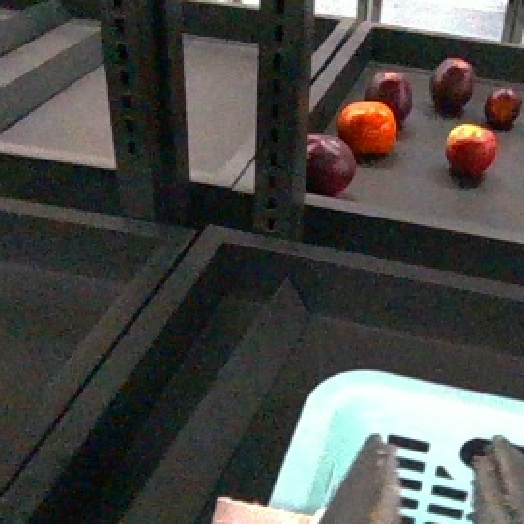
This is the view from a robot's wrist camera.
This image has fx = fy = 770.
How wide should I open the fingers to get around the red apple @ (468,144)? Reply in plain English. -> In reality, the red apple @ (468,144) is 0.075 meters wide.
